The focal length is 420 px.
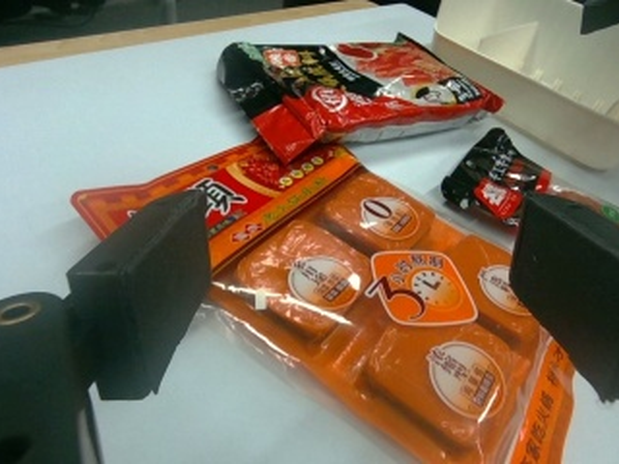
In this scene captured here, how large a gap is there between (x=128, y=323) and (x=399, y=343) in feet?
0.47

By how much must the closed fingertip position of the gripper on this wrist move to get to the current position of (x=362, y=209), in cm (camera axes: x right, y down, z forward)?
(2.1, -0.9, 14.5)

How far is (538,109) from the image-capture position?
1.220 ft

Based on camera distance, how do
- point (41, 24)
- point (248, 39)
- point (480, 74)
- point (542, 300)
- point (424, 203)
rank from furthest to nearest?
point (41, 24) → point (248, 39) → point (480, 74) → point (424, 203) → point (542, 300)

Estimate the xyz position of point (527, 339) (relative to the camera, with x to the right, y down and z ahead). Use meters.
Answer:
(0.110, 0.054, 0.204)

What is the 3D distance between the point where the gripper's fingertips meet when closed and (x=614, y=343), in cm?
6.1

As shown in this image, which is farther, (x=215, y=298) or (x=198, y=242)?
(x=215, y=298)

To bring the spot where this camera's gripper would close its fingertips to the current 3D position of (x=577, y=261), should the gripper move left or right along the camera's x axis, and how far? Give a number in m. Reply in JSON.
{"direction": "right", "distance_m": 0.041}

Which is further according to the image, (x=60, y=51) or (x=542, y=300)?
(x=60, y=51)

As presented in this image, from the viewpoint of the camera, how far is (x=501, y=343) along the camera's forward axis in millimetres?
198

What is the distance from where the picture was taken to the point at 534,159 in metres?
0.37

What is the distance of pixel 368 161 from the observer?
326mm

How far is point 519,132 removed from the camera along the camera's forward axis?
40.0 cm

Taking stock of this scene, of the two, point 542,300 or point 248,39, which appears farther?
point 248,39

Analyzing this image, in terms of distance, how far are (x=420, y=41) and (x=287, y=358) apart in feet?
1.57

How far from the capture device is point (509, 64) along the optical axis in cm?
46.0

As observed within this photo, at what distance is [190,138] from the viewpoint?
12.31 inches

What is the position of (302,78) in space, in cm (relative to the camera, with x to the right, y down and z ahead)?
(-0.5, -13.3, 36.5)

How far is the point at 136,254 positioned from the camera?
74 millimetres

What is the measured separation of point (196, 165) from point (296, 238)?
9.6 cm

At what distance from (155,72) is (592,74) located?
449mm

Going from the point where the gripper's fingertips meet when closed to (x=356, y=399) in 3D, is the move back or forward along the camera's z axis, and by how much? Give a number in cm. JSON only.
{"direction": "forward", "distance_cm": 7.8}

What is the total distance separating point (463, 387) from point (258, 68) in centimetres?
27.4

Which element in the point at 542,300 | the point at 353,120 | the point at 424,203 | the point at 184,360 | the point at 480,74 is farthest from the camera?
the point at 480,74

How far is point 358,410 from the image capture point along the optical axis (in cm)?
18.4

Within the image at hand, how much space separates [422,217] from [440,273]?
44 mm

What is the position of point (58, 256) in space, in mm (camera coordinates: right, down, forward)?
(-129, 12, 224)
